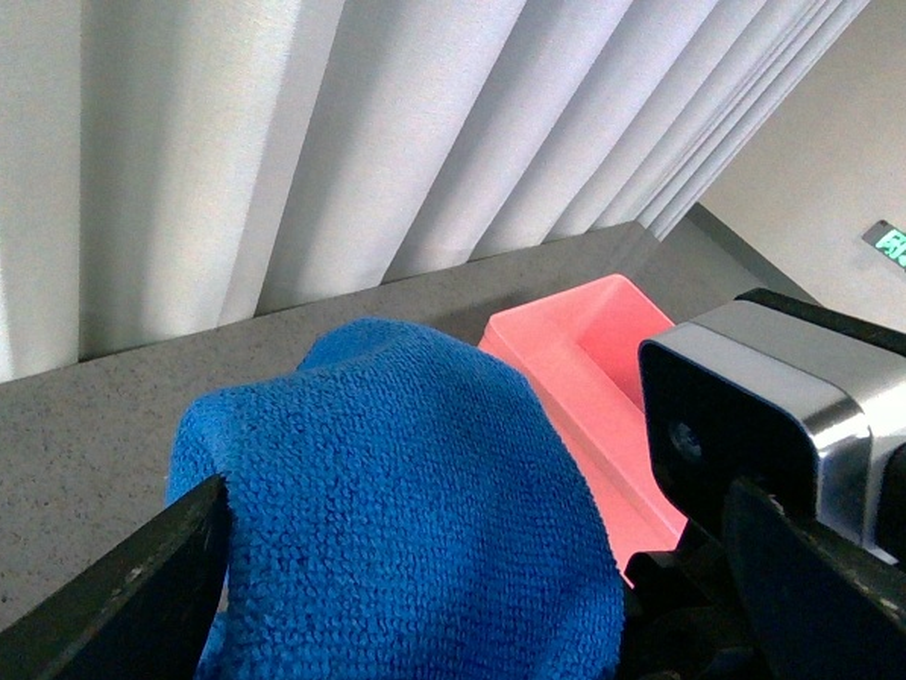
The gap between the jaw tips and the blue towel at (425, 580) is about 1.5 cm.
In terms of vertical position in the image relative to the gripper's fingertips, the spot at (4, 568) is further down.
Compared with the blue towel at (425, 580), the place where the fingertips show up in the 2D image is higher.
